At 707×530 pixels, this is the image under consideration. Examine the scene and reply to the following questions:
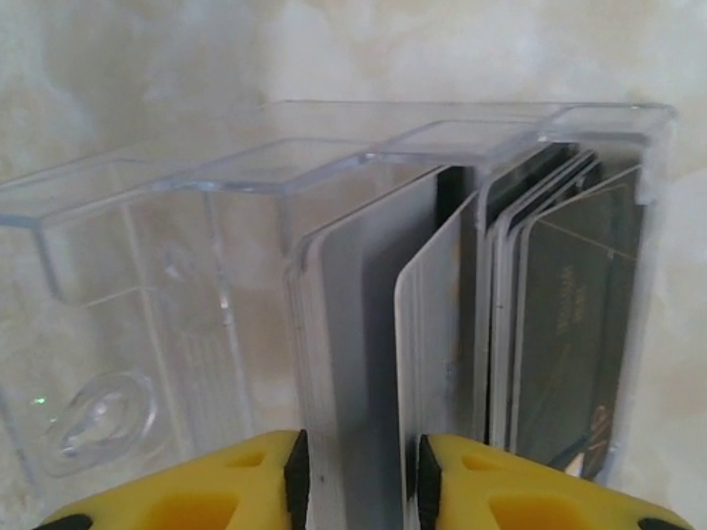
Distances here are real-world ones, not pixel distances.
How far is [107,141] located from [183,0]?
0.200ft

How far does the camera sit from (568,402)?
0.124 metres

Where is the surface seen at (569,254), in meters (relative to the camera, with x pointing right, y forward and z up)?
(0.041, 0.104, 0.002)

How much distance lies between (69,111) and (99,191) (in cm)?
3.0

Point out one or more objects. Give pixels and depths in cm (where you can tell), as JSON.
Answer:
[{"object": "clear tray", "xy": [127, 265]}, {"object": "grey card", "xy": [355, 336], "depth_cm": 8.9}]

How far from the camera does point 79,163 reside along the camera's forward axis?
0.207 meters

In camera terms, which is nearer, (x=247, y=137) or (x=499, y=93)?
(x=499, y=93)

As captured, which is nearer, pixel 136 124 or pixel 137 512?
pixel 137 512

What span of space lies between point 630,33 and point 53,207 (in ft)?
0.689

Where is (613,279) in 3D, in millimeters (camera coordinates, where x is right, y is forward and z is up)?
(58, 124, -3)

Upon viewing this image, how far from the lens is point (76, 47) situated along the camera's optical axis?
7.31 inches

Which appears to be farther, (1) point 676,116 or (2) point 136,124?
(2) point 136,124

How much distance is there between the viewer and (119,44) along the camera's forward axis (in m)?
0.178

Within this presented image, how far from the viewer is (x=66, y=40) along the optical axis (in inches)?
7.33

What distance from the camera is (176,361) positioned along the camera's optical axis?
0.231m

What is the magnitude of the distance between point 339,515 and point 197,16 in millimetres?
139

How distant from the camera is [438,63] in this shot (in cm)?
13.8

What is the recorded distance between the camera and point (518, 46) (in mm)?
128
